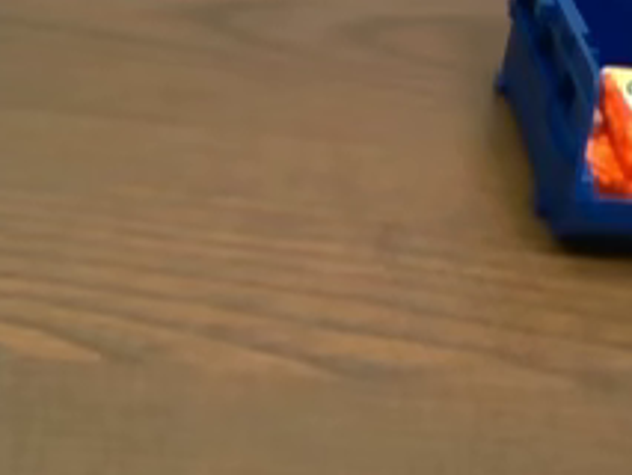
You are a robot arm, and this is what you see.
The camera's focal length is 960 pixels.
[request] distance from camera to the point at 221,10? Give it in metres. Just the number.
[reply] 0.534
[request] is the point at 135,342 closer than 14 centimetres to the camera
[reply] nope
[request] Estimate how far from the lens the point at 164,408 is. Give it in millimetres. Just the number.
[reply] 318
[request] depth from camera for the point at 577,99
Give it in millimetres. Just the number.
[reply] 390
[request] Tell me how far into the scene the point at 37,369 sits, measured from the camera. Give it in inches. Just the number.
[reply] 12.8
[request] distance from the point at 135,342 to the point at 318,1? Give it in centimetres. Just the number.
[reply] 28.7
